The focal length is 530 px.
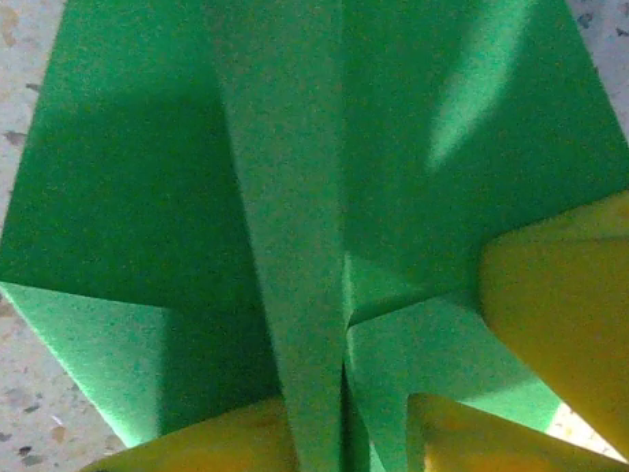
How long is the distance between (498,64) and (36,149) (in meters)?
0.07

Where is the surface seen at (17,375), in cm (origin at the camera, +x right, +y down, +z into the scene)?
(-4.5, 2.1, 8.4)

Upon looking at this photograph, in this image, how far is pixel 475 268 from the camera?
8.5cm

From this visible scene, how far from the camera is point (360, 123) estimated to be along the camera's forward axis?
7.7cm

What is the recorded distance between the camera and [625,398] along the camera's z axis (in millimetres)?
63

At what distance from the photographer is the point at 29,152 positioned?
0.07 meters

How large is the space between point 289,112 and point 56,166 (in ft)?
0.12

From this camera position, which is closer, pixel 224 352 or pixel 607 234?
pixel 607 234

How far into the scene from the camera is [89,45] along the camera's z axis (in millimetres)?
72

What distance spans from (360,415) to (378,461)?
1.1 centimetres

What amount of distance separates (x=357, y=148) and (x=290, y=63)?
21 millimetres

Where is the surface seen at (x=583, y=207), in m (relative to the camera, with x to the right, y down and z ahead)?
(0.040, -0.004, 0.077)

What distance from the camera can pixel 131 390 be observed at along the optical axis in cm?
8.5

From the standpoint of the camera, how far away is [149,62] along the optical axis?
2.92 inches

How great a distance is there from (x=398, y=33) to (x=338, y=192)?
0.02 m

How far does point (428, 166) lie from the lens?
0.08 meters

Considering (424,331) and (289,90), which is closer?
(289,90)

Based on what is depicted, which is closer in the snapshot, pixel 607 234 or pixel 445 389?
pixel 607 234

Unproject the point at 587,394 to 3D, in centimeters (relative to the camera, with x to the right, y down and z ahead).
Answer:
(3.7, 2.1, 6.9)

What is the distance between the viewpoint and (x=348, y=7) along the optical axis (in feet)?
0.24
